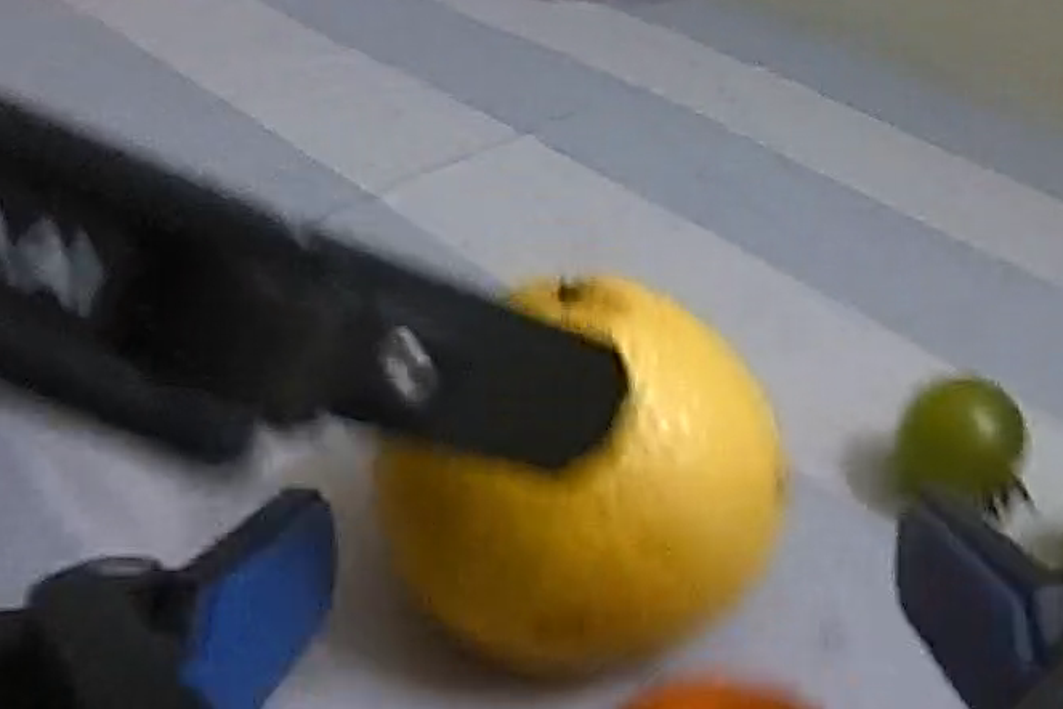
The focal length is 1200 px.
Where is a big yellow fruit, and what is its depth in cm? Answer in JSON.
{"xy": [598, 562], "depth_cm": 16.1}
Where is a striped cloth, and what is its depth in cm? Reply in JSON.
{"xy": [864, 230], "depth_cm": 32.9}
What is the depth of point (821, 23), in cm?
48.3
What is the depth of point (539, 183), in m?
0.332
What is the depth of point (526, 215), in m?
0.316
